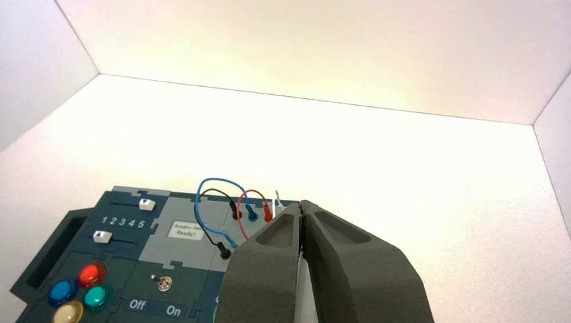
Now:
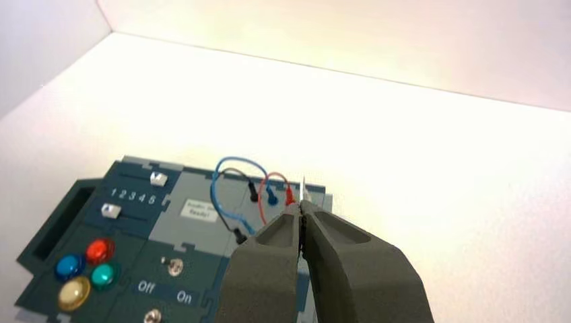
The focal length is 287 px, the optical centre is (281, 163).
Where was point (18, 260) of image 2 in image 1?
[12, 291]
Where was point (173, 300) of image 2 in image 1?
[163, 314]
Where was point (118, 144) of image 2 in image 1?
[109, 176]
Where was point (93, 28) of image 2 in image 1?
[81, 72]
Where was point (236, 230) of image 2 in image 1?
[220, 245]
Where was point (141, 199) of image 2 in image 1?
[131, 224]
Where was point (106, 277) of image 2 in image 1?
[98, 299]
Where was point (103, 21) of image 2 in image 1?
[90, 64]
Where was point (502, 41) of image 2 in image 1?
[446, 66]
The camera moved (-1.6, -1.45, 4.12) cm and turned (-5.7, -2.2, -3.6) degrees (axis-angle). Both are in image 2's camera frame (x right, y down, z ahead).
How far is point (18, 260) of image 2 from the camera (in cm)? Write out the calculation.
Match in image 1: (12, 291)
Lens distortion: small
With the camera's turn undone = (12, 291) rotated by (5.7, 2.2, 3.6) degrees = (35, 239)
Disparity in y = 239 - 260 = -21 px
Pixels from centre = 239 - 163 = 76 px
Depth = (focal length · move down - pixels from centre · move ahead) / disparity = (287 · (-1.45) - 76 · 4.12) / (-21) = (-416.15 - 313.12) / (-21) = -729.27 / (-21) = 34.7 cm
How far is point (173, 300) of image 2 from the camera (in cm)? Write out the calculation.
Match in image 1: (163, 314)
Lens distortion: small
With the camera's turn undone = (163, 314) rotated by (5.7, 2.2, 3.6) degrees = (173, 271)
Disparity in y = 271 - 300 = -29 px
Pixels from centre = 271 - 163 = 108 px
Depth = (focal length · move down - pixels from centre · move ahead) / disparity = (287 · (-1.45) - 108 · 4.12) / (-29) = (-416.15 - 444.96) / (-29) = -861.11 / (-29) = 29.7 cm
